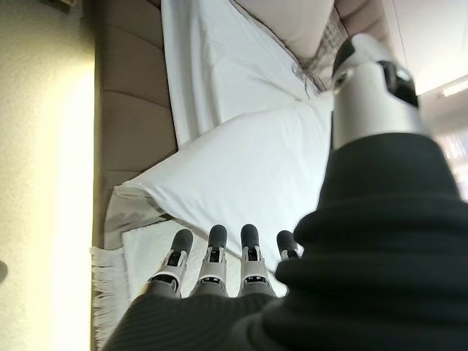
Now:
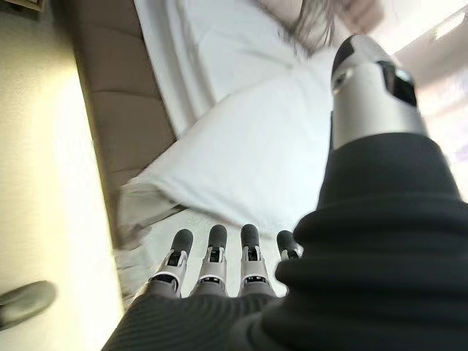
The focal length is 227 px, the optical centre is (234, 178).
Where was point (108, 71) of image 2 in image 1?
[125, 74]
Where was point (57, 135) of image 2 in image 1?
[62, 124]
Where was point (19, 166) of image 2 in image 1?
[18, 147]
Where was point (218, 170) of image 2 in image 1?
[209, 188]
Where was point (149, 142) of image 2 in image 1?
[150, 148]
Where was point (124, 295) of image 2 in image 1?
[93, 295]
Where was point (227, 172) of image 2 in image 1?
[217, 191]
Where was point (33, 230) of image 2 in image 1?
[17, 213]
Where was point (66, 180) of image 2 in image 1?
[61, 169]
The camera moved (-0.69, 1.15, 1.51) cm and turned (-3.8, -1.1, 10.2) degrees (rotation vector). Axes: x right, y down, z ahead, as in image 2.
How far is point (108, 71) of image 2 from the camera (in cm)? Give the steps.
Match in image 1: (125, 74)
Lens distortion: small
With the camera's turn undone = (125, 74) rotated by (3.8, 1.1, -10.2) degrees = (109, 78)
Parallax in y = 78 - 71 = 7 px, too small to triangulate
Depth: about 57.5 cm
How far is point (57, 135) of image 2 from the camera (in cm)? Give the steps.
Match in image 1: (62, 124)
Lens distortion: small
With the camera's turn undone = (62, 124) rotated by (3.8, 1.1, -10.2) degrees = (58, 140)
Parallax in y = 140 - 135 = 5 px, too small to triangulate
Depth: about 62.6 cm
